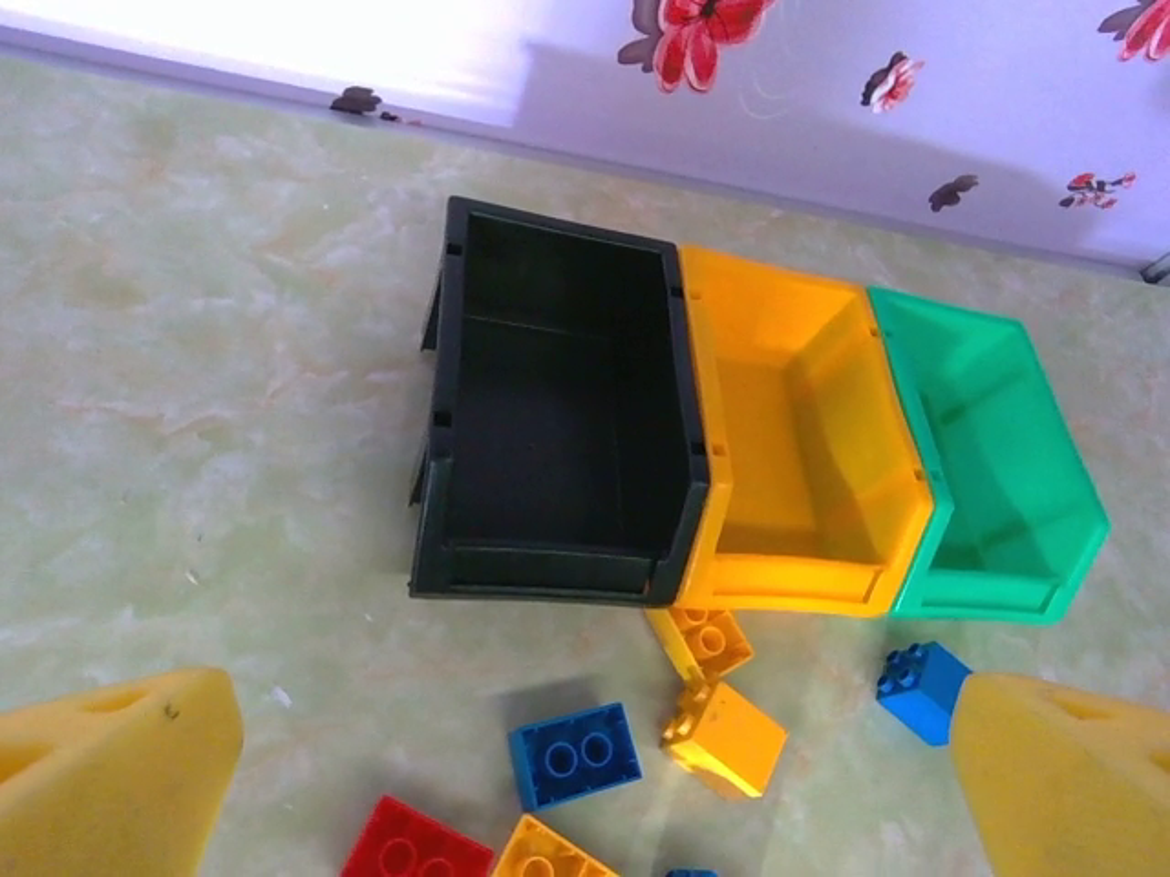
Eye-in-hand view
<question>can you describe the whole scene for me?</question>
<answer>a black, a yellow-orange and a green bin sit side by side on a pale green marbled surface, all of them empty. blue, yellow and red toy blocks lie loose in front of them, and two yellow gripper fingers poke in from the lower corners. behind the bins is a pale lilac surface decorated with flowers.</answer>
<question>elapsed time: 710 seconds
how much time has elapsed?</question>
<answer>710 seconds</answer>
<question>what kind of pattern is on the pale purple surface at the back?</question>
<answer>it has red and pink flowers with some dark petals or leaves.</answer>
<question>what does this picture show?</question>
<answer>three empty plastic bins in a row on a marbled surface, with some toy building blocks scattered in front of them and yellow gripper fingers at the edges.</answer>
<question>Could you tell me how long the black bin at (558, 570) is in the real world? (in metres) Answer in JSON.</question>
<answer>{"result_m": 0.181}</answer>
